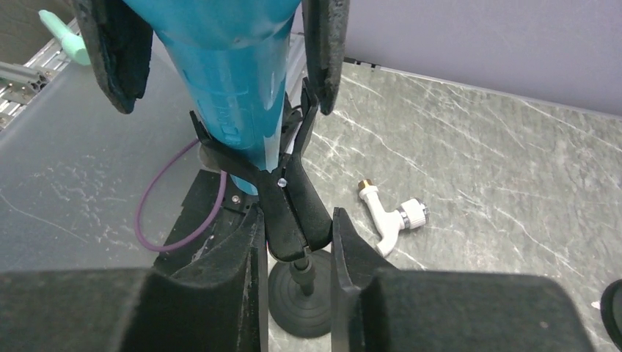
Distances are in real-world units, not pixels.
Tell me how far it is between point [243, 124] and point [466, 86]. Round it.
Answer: It's about 57 cm.
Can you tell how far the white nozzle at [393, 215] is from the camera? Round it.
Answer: Around 43 cm.
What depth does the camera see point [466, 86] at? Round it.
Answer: Around 58 cm.
